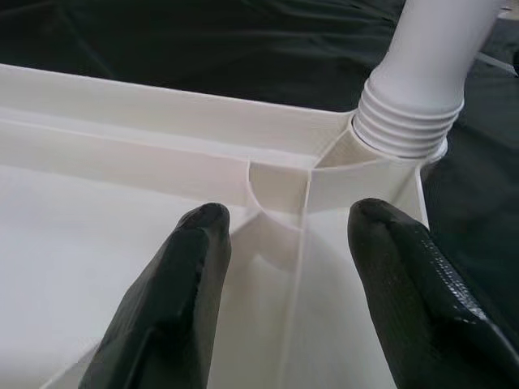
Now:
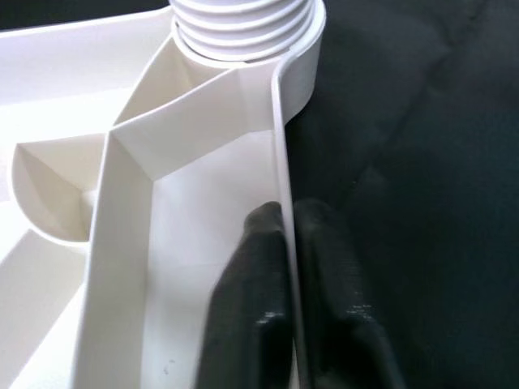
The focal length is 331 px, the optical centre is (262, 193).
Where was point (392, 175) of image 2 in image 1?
[480, 261]
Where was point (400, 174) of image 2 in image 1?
[486, 262]
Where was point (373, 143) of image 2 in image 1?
[465, 236]
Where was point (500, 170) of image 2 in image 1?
out of view
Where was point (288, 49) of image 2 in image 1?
[425, 157]
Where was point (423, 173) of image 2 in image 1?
[505, 266]
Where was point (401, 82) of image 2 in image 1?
[488, 202]
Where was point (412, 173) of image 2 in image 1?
[496, 264]
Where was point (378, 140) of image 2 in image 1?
[469, 235]
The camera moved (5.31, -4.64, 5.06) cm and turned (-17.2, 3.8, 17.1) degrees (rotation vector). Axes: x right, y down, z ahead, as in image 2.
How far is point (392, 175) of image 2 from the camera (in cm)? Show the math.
Match in image 1: (480, 261)
Lens distortion: small
With the camera's turn undone = (480, 261) rotated by (17.2, -3.8, -17.1) degrees = (448, 99)
Shift in y = 99 − 175 = -76 px
Pixels from centre = 99 − 193 = -94 px
Depth = (focal length × move down − pixels from centre × move ahead) / shift = (331 × (-4.64) − (-94) × 5.06) / (-76) = (-1535.84 − (-475.64)) / (-76) = -1060.2 / (-76) = 14.0 cm
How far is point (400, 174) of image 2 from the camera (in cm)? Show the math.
Match in image 1: (486, 262)
Lens distortion: small
With the camera's turn undone = (486, 262) rotated by (17.2, -3.8, -17.1) degrees = (453, 99)
Shift in y = 99 − 174 = -75 px
Pixels from centre = 99 − 193 = -94 px
Depth = (focal length × move down − pixels from centre × move ahead) / shift = (331 × (-4.64) − (-94) × 5.06) / (-75) = (-1535.84 − (-475.64)) / (-75) = -1060.2 / (-75) = 14.1 cm
